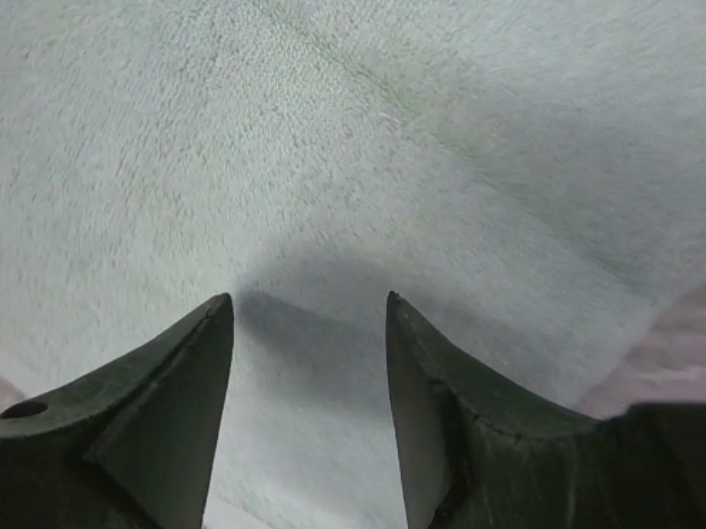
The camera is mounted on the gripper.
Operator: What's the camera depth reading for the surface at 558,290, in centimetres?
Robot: It's roughly 15.6 cm from the lens.
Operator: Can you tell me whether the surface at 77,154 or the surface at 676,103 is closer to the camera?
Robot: Pretty sure it's the surface at 676,103.
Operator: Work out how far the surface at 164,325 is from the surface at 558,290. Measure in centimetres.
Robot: 11.9 cm
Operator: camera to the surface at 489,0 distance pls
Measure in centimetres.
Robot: The surface at 489,0 sits about 13.2 cm away.
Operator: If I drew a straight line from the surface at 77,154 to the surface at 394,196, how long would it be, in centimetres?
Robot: My estimate is 9.3 cm.
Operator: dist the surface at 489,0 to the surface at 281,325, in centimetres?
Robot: Somewhere around 10.6 cm.
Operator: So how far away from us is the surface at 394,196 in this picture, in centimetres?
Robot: Looks like 15.2 cm.
